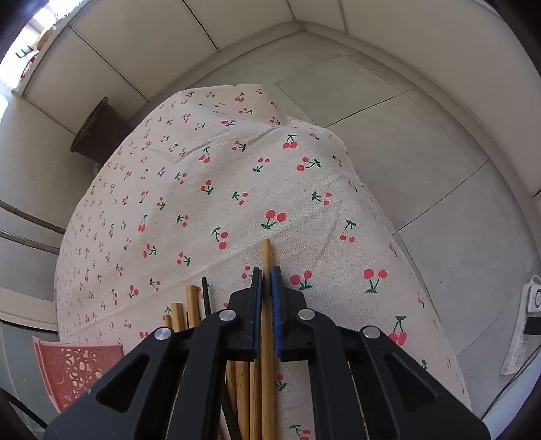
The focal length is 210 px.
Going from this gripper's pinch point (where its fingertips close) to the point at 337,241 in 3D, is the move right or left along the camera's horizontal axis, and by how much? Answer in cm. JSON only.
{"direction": "right", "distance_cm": 4.0}

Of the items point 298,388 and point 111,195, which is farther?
point 111,195

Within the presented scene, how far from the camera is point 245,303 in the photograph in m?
0.090

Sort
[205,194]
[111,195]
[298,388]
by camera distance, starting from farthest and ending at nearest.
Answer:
[111,195] > [205,194] > [298,388]

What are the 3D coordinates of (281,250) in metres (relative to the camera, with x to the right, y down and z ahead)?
(0.009, 0.017, 0.129)

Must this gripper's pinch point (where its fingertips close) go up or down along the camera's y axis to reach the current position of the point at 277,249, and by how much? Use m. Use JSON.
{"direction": "up", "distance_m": 0.020}

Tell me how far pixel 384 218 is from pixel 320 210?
0.291 meters

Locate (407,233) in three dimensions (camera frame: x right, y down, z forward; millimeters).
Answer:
(262, 19, 323)

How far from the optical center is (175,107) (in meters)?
0.231

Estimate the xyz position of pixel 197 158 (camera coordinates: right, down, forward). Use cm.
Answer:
(-6.3, -5.8, 17.5)

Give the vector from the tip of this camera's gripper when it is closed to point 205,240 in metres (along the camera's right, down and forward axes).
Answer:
(-0.047, -0.023, 0.022)

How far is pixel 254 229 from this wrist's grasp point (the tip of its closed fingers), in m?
0.036

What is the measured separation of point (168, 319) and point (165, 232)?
2.89 inches

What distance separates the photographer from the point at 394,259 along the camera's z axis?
106mm

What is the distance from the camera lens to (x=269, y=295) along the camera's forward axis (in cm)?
11.7

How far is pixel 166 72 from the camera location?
67.4cm

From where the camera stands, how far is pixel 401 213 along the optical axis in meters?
0.338

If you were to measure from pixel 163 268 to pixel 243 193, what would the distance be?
0.301 feet

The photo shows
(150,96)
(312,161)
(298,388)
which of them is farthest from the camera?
(150,96)

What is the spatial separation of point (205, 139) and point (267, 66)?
0.715 metres

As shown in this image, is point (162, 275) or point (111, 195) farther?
point (111, 195)

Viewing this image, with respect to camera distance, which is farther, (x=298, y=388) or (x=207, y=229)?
(x=207, y=229)

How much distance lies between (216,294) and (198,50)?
1001 millimetres

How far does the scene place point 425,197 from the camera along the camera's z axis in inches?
12.84

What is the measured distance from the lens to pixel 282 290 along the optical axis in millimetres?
96

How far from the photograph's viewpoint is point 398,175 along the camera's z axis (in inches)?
14.20

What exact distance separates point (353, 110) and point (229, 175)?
45.8cm
